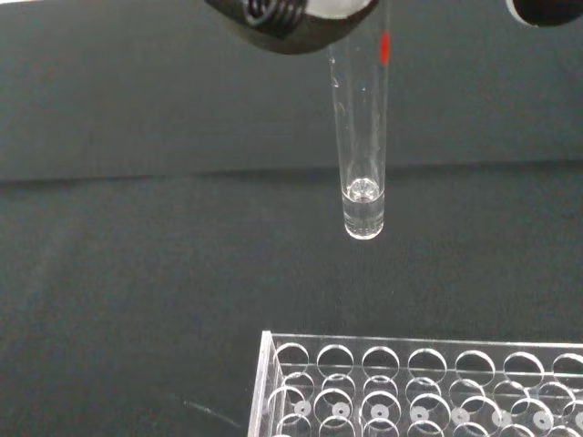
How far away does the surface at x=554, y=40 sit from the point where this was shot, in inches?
22.5 inches.

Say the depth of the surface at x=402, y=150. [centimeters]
49.5 centimeters.

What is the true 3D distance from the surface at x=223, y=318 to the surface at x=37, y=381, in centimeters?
13.4 centimeters.

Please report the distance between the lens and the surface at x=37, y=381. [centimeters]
39.0 centimeters.

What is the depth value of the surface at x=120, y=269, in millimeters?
445 millimeters.

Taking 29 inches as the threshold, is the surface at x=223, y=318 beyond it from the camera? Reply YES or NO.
NO.

